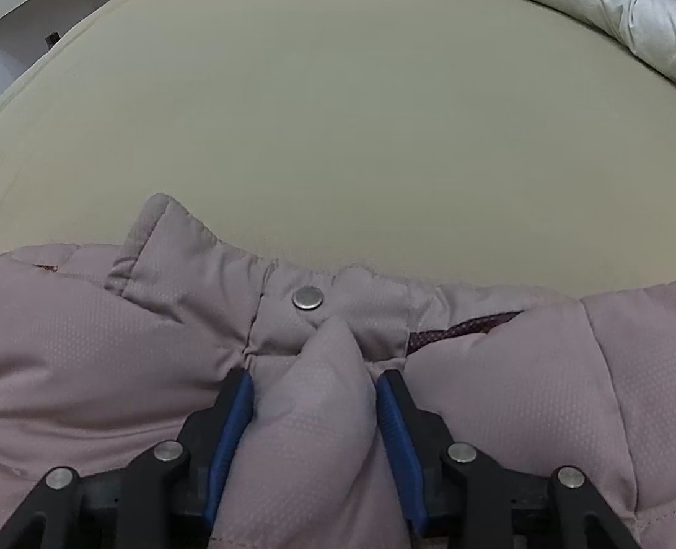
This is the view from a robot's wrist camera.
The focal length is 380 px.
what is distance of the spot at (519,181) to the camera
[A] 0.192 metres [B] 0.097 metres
[A]
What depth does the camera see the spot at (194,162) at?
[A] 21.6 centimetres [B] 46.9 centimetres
[A]
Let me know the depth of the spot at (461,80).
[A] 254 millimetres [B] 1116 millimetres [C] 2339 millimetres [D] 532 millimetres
[A]
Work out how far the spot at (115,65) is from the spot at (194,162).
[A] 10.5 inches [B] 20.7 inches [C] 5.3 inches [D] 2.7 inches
[A]
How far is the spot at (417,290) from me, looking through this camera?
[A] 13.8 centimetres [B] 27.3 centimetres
[A]
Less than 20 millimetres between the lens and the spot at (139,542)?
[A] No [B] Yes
[A]
